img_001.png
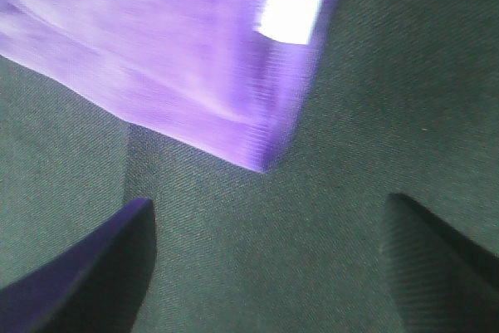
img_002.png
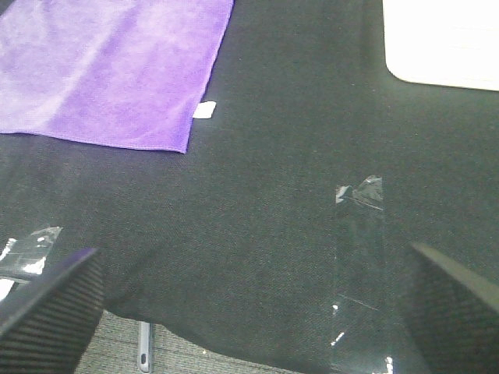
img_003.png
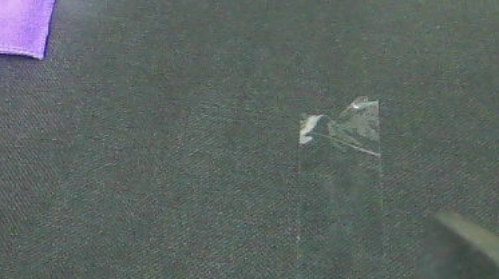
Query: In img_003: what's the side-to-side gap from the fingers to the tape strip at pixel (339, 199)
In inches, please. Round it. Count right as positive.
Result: 4
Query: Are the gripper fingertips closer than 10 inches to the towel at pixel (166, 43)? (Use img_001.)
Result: Yes
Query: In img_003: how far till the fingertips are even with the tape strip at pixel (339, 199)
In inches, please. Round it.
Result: 8
